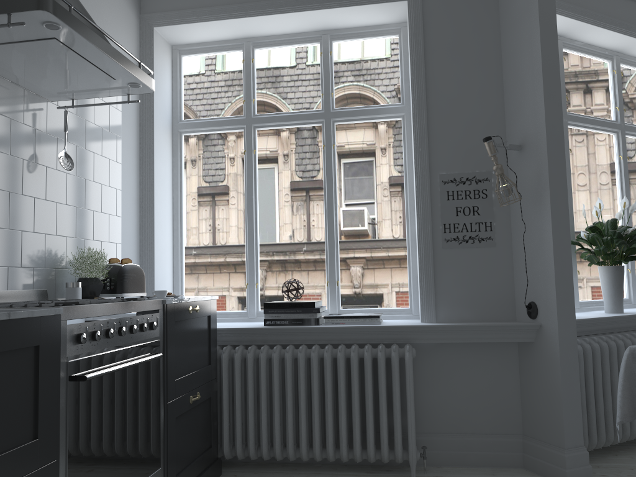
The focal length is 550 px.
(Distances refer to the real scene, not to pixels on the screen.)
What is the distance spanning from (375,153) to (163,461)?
2.34 meters

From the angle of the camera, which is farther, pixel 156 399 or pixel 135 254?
pixel 135 254

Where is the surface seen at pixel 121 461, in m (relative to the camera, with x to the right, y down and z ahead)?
(-0.76, 0.86, 2.13)

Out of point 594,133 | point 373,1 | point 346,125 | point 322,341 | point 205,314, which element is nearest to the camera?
point 205,314

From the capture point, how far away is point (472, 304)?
3.29m

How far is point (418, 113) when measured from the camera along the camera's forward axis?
3.43 m

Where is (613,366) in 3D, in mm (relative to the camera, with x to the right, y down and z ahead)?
(1790, 777, 3338)

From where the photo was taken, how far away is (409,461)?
10.0 ft

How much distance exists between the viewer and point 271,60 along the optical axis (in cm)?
398

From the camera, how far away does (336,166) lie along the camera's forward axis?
3835mm

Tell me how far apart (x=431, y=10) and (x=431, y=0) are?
2.6 inches

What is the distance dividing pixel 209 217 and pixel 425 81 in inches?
69.1

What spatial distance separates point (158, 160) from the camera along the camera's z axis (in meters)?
3.77

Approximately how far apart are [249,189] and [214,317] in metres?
1.07

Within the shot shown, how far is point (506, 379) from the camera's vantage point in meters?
3.23

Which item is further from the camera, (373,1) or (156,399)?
(373,1)

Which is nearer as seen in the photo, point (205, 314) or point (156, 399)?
point (156, 399)

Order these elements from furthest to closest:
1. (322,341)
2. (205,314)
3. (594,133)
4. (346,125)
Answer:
(594,133) → (346,125) → (322,341) → (205,314)

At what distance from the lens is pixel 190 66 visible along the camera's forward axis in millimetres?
4081

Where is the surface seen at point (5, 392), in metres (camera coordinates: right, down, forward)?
(-0.88, 0.43, 1.55)

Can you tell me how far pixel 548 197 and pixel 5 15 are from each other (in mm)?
2648

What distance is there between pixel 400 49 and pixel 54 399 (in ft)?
10.2

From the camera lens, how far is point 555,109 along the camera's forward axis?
10.1ft
